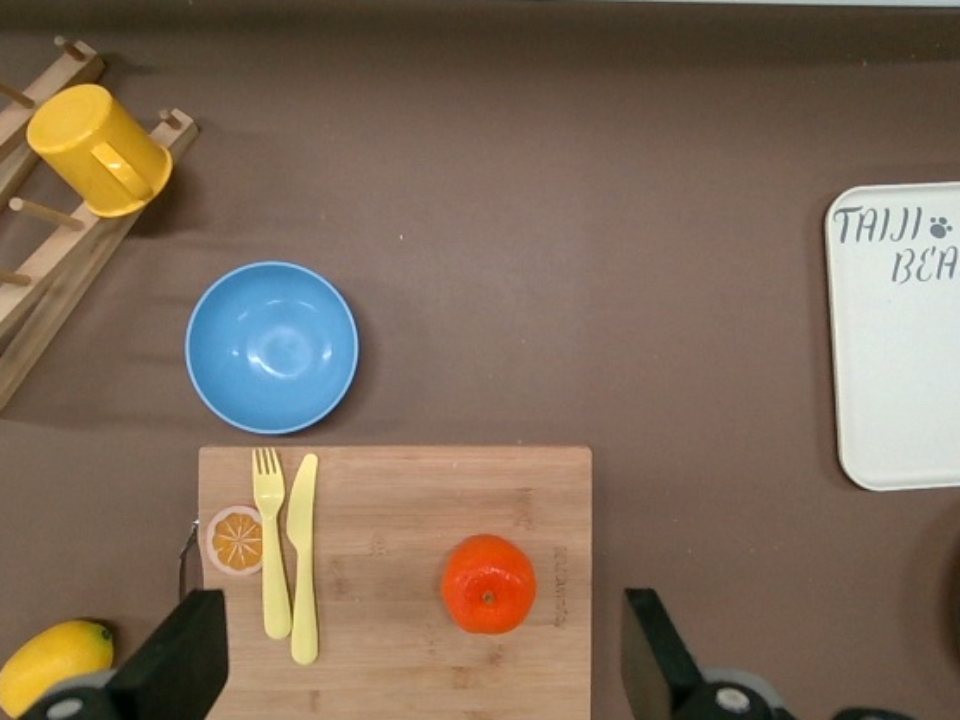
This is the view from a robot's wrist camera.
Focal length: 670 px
Is the bowl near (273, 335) on the left or right of the gripper as seen in the photo?
left
the depth at the bowl (cm)?
55.3 centimetres
